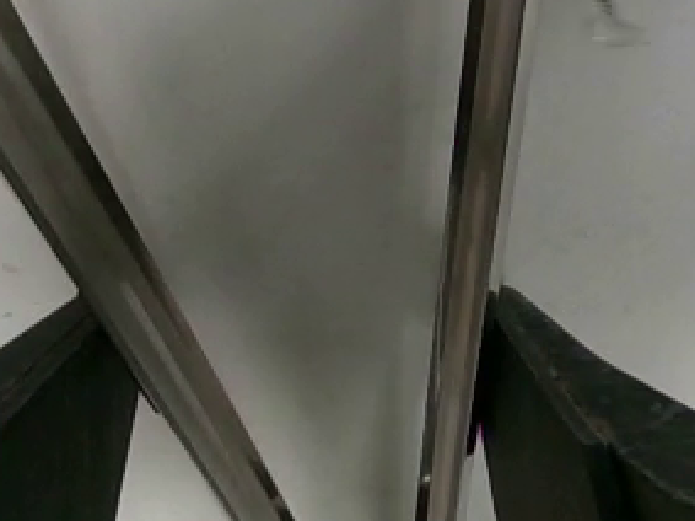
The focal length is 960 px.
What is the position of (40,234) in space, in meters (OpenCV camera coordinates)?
(-0.047, -0.004, 0.148)

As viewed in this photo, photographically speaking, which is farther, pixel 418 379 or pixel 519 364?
pixel 418 379

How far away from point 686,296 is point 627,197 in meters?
0.02

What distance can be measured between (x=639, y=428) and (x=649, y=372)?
82mm

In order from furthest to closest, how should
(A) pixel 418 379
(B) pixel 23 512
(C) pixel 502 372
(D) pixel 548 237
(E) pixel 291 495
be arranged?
(E) pixel 291 495 → (A) pixel 418 379 → (D) pixel 548 237 → (C) pixel 502 372 → (B) pixel 23 512

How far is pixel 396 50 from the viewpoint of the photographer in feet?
0.42

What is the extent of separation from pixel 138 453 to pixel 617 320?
0.310 feet

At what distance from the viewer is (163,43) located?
12.9 centimetres

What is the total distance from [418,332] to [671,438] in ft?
0.26

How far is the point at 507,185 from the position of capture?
141 millimetres

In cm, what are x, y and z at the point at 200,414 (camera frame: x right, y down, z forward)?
(-2.5, 2.6, 16.5)

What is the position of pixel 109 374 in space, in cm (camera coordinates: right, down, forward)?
(-3.2, 1.5, 13.2)

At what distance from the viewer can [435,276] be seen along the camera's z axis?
0.15 m

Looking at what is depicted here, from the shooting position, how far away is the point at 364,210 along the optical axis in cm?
14.7

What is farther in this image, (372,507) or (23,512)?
(372,507)

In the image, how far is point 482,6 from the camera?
0.401 feet

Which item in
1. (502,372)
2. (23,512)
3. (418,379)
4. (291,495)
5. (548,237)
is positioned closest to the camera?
(23,512)

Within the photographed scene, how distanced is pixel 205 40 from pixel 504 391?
6.1cm

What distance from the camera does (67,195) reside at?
0.14 metres

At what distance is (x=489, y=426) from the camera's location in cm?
13.4

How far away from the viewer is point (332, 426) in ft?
0.59
